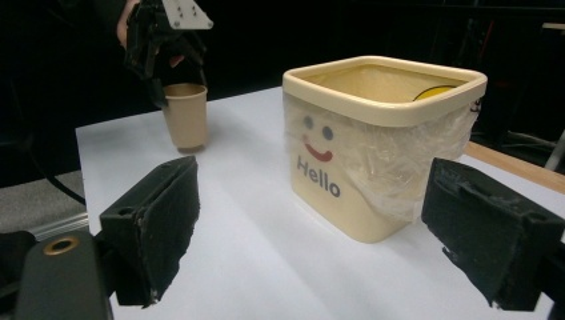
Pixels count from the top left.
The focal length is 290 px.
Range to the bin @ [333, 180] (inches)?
11.4 inches.

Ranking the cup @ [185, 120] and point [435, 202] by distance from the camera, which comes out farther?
The cup @ [185, 120].

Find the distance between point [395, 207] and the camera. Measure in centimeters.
26.6 centimeters.

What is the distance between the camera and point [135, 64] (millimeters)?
357 millimeters.

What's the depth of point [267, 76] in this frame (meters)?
1.041 meters.

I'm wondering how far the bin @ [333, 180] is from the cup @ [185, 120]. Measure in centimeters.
24.1 centimeters.

